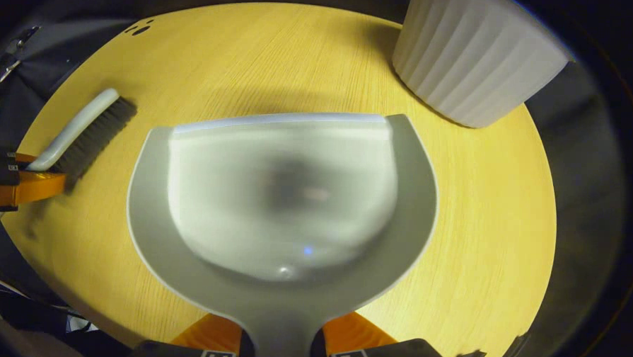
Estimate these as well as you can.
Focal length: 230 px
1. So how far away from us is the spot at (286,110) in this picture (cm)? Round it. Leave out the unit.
23
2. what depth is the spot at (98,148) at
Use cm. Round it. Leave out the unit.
17
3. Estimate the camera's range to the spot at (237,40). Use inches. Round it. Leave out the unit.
11
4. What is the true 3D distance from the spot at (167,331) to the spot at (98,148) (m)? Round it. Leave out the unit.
0.25
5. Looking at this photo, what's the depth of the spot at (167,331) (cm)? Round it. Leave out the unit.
13
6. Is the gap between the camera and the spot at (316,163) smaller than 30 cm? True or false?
True.
